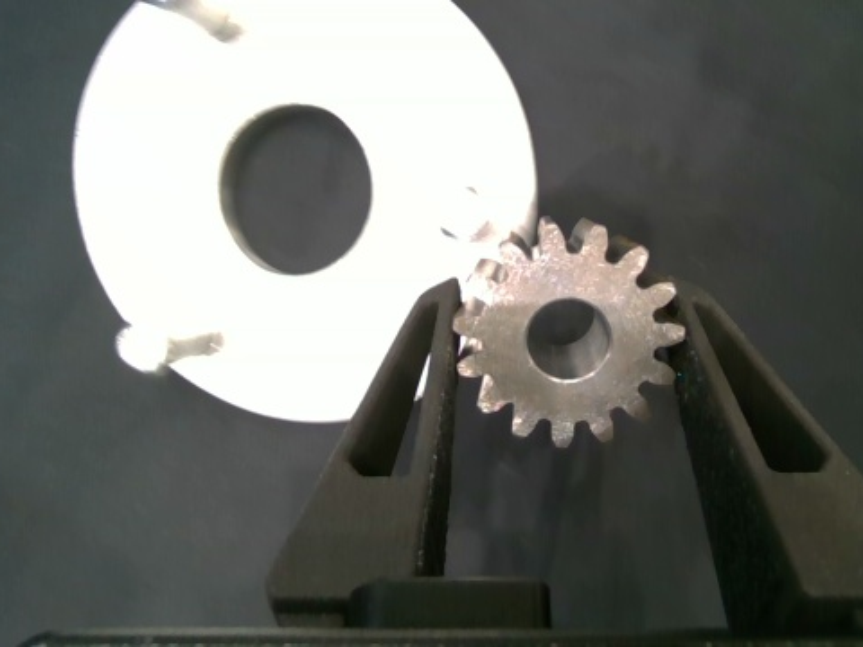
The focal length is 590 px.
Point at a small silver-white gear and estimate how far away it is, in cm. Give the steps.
Position in the image: (567, 378)
Opposite edges: (478, 270), (641, 384)
Size in the image = √((641 − 478)² + (384 − 270)²) = 199 px
Real size ≈ 3.6 cm
Depth = focal length × real size ÷ size in the image = 590 × 3.6 ÷ 199 = 10.7 cm
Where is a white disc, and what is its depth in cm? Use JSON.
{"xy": [387, 62], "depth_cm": 16.5}
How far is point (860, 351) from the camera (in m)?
0.170
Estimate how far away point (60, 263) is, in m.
0.189
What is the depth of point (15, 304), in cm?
19.3
